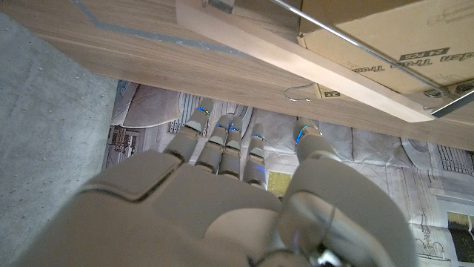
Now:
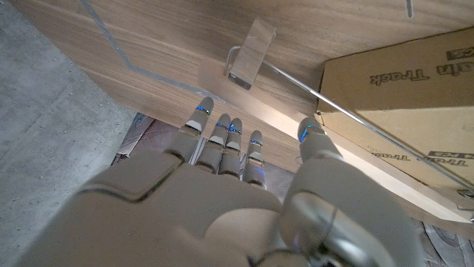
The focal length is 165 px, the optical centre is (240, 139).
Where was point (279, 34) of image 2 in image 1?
out of view
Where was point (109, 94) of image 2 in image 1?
[83, 64]
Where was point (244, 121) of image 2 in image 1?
[231, 67]
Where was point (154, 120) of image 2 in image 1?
[138, 85]
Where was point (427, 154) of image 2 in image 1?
[399, 59]
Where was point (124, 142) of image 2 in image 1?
[114, 114]
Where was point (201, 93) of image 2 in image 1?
[182, 42]
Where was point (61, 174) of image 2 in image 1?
[62, 154]
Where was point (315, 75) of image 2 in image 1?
out of view
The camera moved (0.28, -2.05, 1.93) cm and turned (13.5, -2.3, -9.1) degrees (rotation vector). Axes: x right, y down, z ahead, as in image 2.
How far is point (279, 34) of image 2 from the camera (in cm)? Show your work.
Same point in image 1: out of view, so can't triangulate
Estimated depth ≈ 18.0 cm
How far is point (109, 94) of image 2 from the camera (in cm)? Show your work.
Same point in image 1: (83, 64)
Lens distortion: small, but non-square pixels can throw off triangulation
Estimated depth ≈ 54.0 cm
